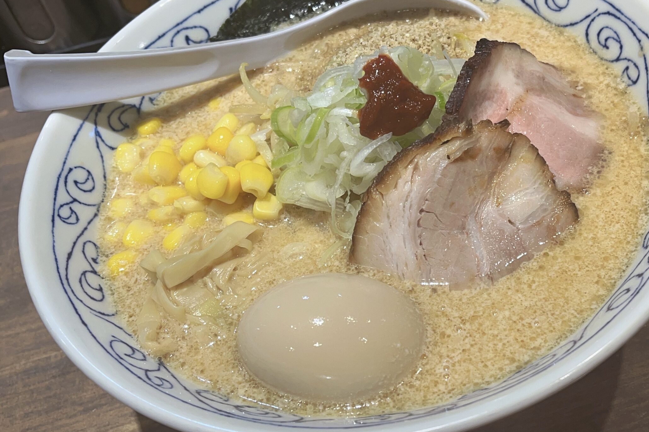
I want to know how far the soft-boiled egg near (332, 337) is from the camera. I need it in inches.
7.3 inches
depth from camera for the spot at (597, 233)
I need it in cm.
20.9 centimeters
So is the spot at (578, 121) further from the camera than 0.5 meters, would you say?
No
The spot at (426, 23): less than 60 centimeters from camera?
Yes
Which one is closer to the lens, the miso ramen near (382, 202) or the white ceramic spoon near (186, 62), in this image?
The miso ramen
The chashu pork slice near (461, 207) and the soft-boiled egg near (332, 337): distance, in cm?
5.5 centimeters
